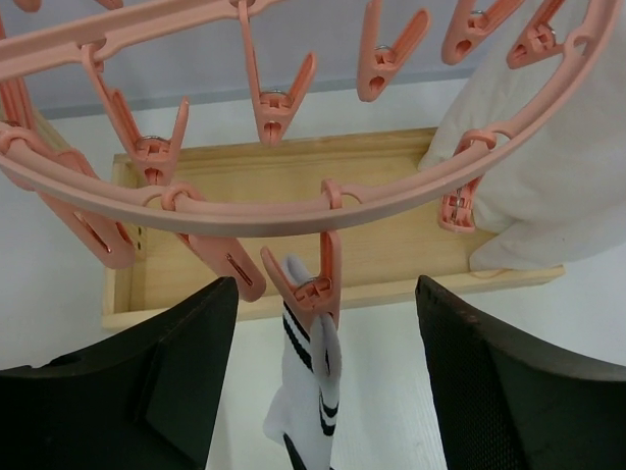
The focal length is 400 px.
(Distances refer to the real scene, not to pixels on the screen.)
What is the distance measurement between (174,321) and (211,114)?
1.947 ft

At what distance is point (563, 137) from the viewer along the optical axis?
0.403 metres

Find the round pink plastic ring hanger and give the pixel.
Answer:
[244, 216]

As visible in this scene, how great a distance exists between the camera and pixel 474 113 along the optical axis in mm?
469

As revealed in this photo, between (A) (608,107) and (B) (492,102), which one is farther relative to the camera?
(B) (492,102)

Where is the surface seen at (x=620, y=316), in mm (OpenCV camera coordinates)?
(414, 110, 523)

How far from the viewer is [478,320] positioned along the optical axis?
0.098 metres

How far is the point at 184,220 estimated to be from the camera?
0.118m

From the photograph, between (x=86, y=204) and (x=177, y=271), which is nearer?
(x=86, y=204)

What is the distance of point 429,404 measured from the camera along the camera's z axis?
0.478m

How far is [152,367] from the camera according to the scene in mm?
82

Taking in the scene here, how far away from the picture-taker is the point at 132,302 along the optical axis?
51.3cm

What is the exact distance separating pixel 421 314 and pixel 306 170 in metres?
0.474

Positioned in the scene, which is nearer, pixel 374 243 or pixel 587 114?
pixel 587 114

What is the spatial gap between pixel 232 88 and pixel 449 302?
63.6cm

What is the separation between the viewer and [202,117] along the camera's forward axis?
25.10 inches

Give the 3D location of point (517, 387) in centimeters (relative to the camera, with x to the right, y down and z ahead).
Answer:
(3.4, 2.5, 6.5)

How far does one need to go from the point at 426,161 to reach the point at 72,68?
1.759 feet
